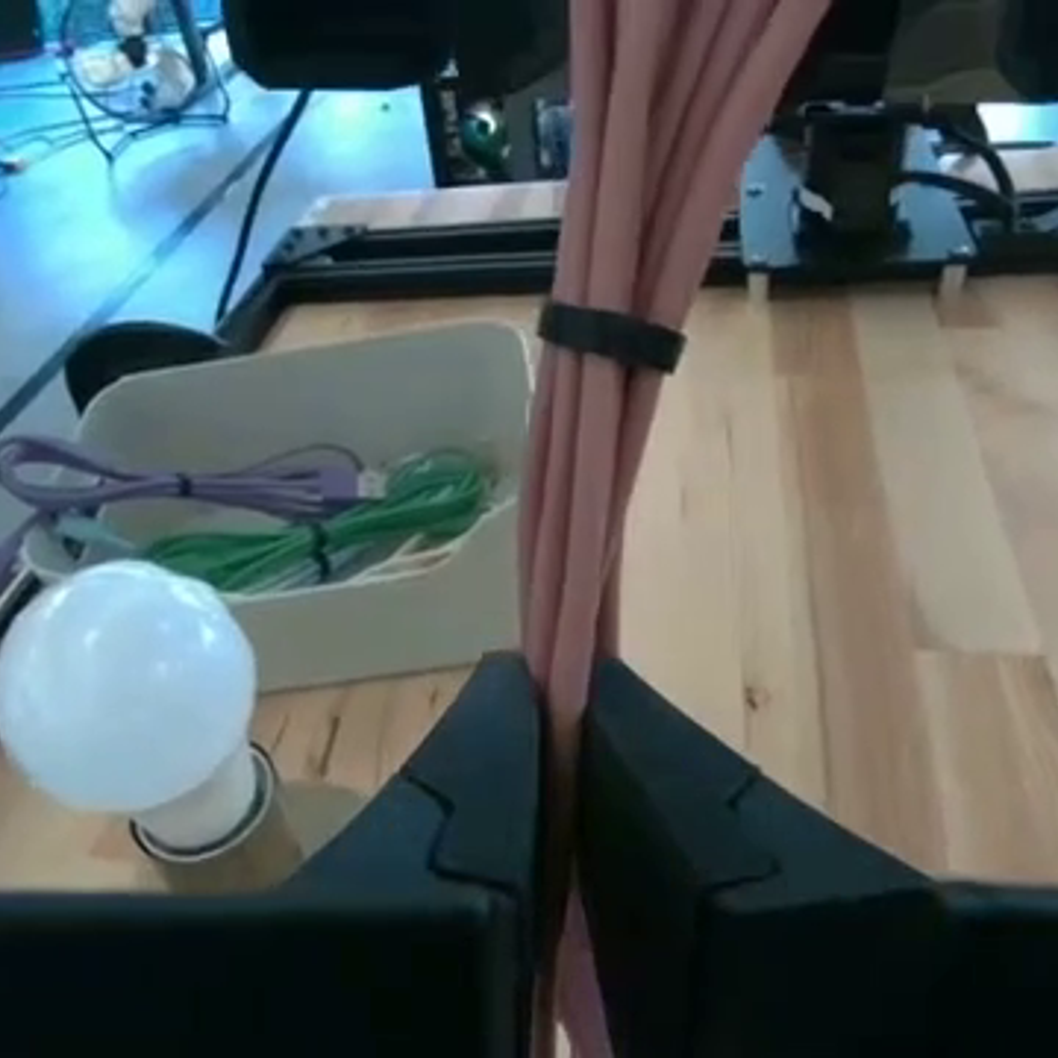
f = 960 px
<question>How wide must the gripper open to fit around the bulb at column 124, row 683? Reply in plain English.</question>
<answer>Width-wise, the bulb at column 124, row 683 comes in at 5 centimeters.</answer>
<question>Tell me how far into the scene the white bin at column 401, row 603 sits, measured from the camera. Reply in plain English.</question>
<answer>The z-distance from the camera to the white bin at column 401, row 603 is 34 centimeters.</answer>
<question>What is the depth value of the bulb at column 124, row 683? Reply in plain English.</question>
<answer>From the look of it, the bulb at column 124, row 683 is 20 centimeters from the camera.</answer>
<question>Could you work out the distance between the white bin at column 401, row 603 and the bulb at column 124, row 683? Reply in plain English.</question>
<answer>The white bin at column 401, row 603 and the bulb at column 124, row 683 are 15 centimeters apart.</answer>
